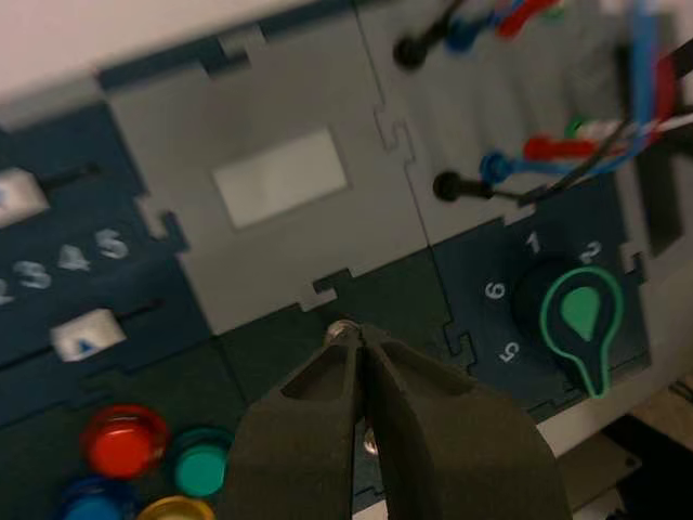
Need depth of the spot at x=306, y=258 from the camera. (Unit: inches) Estimated at 7.7 inches.
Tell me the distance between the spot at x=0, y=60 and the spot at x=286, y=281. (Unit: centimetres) Estimated: 12.8 centimetres.
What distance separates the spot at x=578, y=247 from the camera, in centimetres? Its depth is about 22.8 centimetres.
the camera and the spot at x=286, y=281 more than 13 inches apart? Nope.
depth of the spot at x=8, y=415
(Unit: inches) I'd estimate 6.9 inches.
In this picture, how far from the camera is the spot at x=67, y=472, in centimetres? Looks like 18.4 centimetres.
